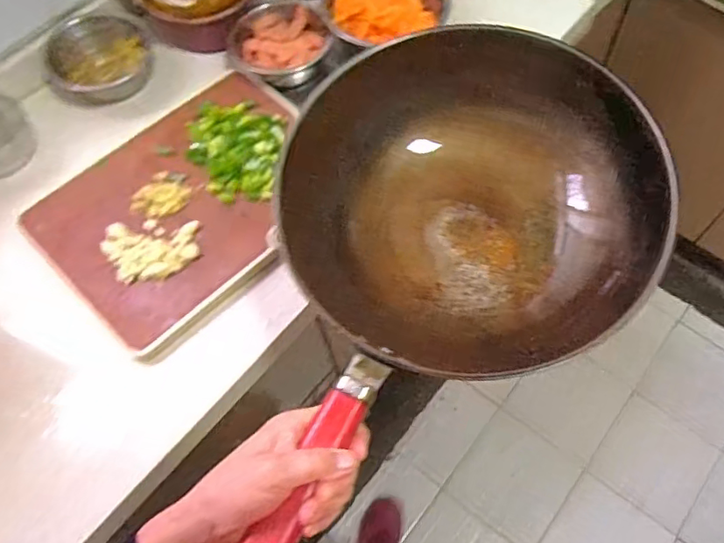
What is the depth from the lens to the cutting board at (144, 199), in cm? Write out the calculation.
Opposite edges: (67, 284), (290, 105)
Physical span parallel to the image plane ≈ 37.8 cm
Span in pixels = √((290 − 67)² + (284 − 105)²) = 286 px
Focal length ≈ 580 px
Distance = focal length × physical span ÷ span in pixels = 580 × 37.8 ÷ 286 = 76.7 cm
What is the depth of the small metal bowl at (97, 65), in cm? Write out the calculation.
Opposite edges: (42, 59), (153, 59)
Physical span parallel to the image plane ≈ 16.3 cm
Span in pixels = 153 − 42 = 111 px
Distance = focal length × physical span ÷ span in pixels = 580 × 16.3 ÷ 111 = 85.2 cm
